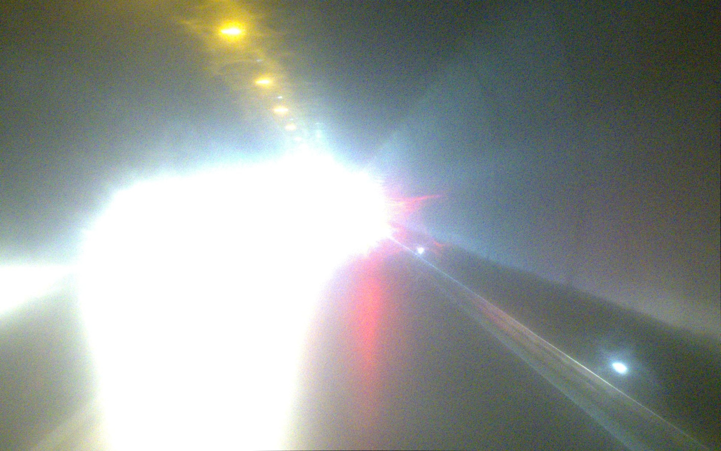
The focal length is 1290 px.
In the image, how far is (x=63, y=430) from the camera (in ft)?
26.7

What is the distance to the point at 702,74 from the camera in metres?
12.7

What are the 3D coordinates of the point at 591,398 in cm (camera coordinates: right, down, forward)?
(175, 132, 964)

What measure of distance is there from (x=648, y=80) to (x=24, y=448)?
984cm

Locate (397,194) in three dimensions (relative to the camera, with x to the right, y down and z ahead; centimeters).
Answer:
(82, -55, 2719)

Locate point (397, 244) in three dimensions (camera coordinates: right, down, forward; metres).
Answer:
(0.84, 0.51, 27.24)

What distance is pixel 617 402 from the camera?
889 centimetres

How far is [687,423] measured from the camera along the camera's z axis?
25.4ft

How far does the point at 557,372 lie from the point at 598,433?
3123mm

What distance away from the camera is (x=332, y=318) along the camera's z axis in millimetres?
27193

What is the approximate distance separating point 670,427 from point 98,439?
3677 millimetres

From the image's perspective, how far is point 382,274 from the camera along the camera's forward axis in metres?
27.2

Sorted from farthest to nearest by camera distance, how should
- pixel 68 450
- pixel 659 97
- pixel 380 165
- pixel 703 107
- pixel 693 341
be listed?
pixel 380 165, pixel 659 97, pixel 703 107, pixel 693 341, pixel 68 450

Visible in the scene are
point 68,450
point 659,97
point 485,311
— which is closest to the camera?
point 68,450

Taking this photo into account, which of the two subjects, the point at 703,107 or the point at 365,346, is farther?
the point at 365,346

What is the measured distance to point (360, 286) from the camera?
1071 inches

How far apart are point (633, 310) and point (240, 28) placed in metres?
13.3

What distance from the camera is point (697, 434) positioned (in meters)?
7.76

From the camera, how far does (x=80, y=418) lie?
8.66 metres

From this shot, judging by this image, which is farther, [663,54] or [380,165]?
[380,165]

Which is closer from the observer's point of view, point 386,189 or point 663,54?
point 663,54

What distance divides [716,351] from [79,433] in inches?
222

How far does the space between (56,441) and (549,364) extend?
16.7 feet
